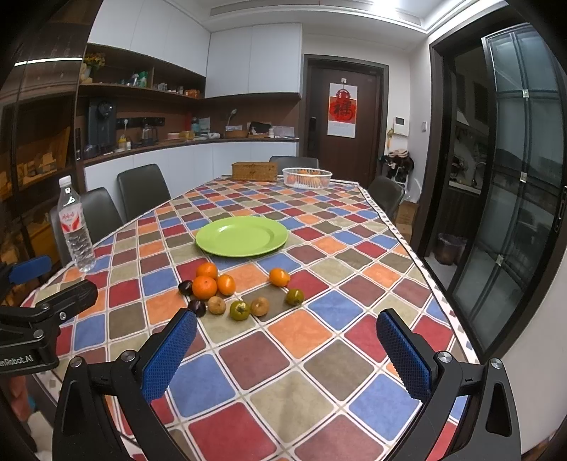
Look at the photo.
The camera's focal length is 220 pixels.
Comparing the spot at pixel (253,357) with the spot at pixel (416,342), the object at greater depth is the spot at pixel (253,357).
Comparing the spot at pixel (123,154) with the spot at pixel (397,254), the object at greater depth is the spot at pixel (123,154).
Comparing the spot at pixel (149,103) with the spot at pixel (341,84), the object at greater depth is the spot at pixel (341,84).
